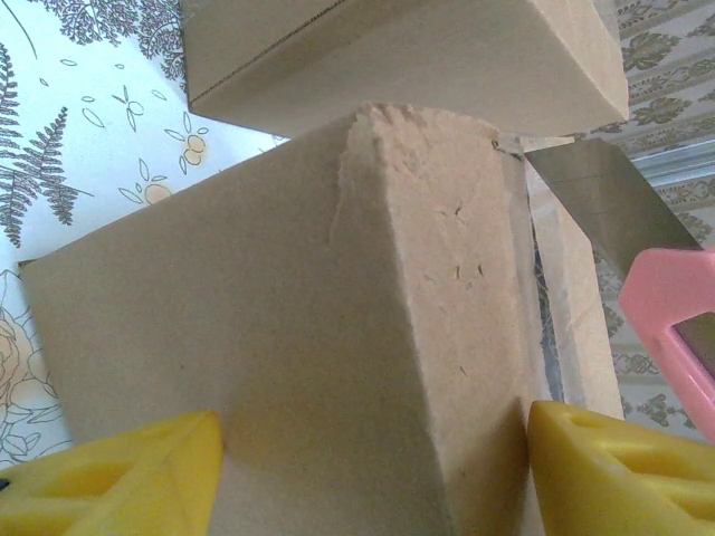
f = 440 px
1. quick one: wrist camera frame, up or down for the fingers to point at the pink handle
Up
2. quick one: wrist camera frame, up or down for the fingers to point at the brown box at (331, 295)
Up
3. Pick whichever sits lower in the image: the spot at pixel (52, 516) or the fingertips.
The spot at pixel (52, 516)
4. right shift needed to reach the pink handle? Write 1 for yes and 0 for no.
1
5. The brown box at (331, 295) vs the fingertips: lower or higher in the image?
Higher
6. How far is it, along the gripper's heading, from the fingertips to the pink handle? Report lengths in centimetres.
1.4 cm
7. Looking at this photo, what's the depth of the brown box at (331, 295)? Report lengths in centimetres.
6.9 cm
